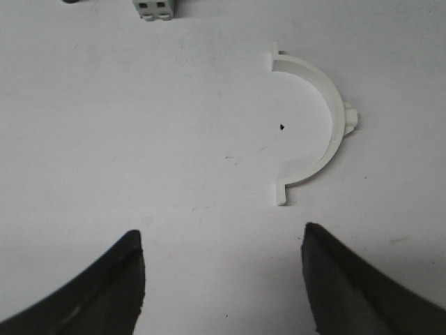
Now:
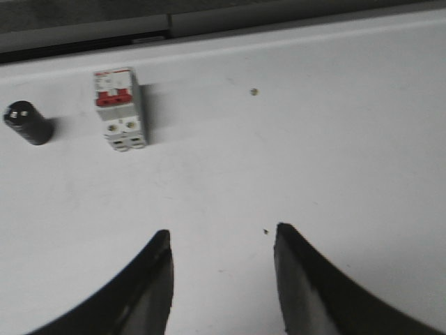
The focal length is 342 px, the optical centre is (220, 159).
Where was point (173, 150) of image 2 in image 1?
[200, 27]
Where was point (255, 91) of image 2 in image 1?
out of view
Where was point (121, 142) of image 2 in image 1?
[147, 7]
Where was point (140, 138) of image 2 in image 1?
[167, 6]
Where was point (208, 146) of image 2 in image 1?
[238, 28]
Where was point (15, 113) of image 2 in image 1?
out of view
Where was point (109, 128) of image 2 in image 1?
out of view
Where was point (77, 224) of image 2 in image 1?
[94, 84]
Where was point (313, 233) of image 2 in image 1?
[333, 133]
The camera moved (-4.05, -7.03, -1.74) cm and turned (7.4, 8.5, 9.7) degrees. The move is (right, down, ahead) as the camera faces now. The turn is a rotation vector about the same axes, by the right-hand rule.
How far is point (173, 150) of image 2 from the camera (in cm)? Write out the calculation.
Match in image 1: (200, 27)
Lens distortion: small
Without the rotation = (200, 27) rotated by (-7.4, -8.5, -9.7) degrees = (132, 82)
Shift in y = 82 - 150 = -68 px
Pixels from centre = 82 - 159 = -77 px
Depth = (focal length × move down - pixels from centre × move ahead) / shift = (342 × (-7.03) - (-77) × (-1.74)) / (-68) = (-2404.26 - 133.98) / (-68) = -2538.24 / (-68) = 37.3 cm
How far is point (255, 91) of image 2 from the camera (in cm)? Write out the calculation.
Match in image 1: out of view, so can't triangulate
Depth by eye ≈ 40.8 cm
